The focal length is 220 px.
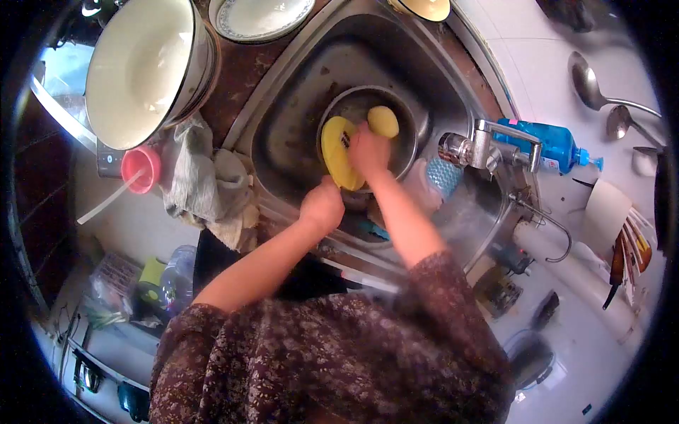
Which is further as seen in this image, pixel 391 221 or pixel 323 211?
pixel 391 221

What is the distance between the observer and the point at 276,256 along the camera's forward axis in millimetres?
255

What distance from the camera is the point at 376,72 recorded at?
46.9 centimetres

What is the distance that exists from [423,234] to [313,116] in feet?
1.15

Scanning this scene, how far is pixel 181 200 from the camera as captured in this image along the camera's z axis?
9.06 inches

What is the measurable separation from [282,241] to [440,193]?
344 millimetres

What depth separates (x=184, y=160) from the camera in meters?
0.21

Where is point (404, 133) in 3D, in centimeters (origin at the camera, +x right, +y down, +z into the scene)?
(15.6, -16.6, 49.4)

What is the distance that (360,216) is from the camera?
0.51 m

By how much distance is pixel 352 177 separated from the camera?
45.4 cm

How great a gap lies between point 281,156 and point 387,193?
24.1 cm

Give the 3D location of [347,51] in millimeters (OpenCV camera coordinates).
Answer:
(19, -363, 433)

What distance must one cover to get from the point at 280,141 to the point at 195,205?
0.842 feet

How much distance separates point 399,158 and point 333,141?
0.624 ft

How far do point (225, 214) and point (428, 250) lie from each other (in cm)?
31.4

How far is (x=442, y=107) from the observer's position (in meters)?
0.50

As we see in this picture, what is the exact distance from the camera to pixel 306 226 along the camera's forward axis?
0.30 meters

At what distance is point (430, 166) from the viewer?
1.506 feet

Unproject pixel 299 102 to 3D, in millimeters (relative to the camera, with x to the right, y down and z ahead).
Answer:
(-90, -219, 442)
